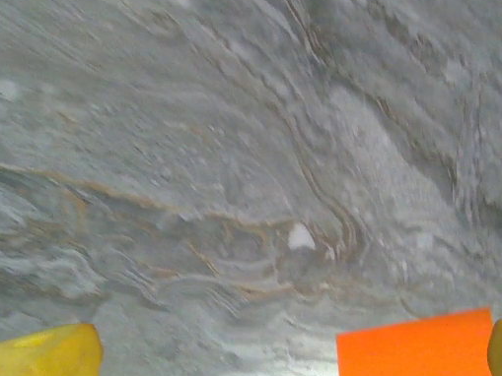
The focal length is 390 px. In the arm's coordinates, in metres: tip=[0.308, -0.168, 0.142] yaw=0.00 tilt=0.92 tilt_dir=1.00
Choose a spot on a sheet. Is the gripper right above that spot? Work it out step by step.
Sheet: at (420, 375)
Where the gripper would land: (146, 326)
Error right in the picture ≈ 0.213 m
Error up in the picture ≈ -0.040 m
Picture right, in the arm's axes = (cos(yaw), sin(yaw)) = (cos(0.00), sin(0.00)) = (1.000, 0.000)
Picture up, in the arm's axes = (-sin(yaw), cos(yaw)) = (0.000, 1.000)
Move = error right × picture right + error up × picture up = 0.213 × (1.000, 0.000) + (-0.040) × (0.000, 1.000) = (0.213, -0.040) m
New position = tip + move = (0.308, -0.168) + (0.213, -0.040) = (0.521, -0.208) m
Distance to move = √(0.213² + (-0.040)²) = 0.217 m
Lined up (within 0.02 m)? 0.217 ≥ 0.02, so no
